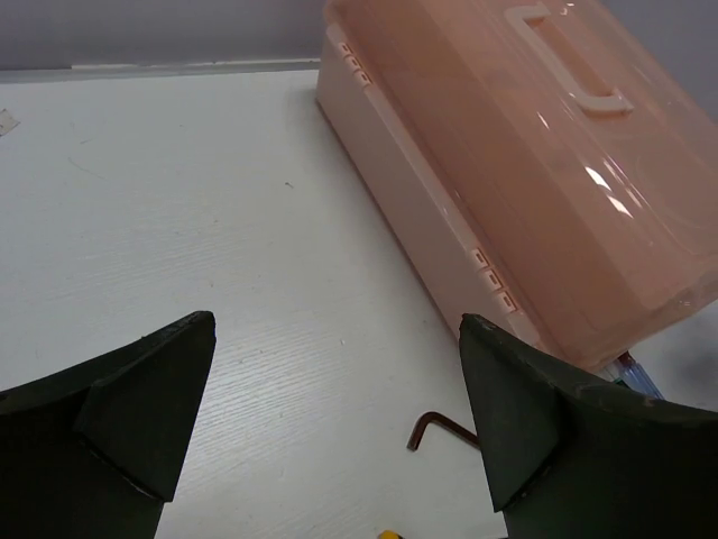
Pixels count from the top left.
What's the distance to the point at (242, 486) from the camera position in m? ~0.323 m
What's the distance to the point at (116, 440) from the camera position in m? ~0.089 m
What's the distance to the point at (68, 335) from the camera position in m? ~0.334 m
What's the distance to the point at (627, 157) from the camera position in m? ~0.293 m
What's the distance to the point at (344, 253) from the camera position in m? ~0.443 m
What's the distance to the point at (305, 457) from the camera position in m? ~0.345 m
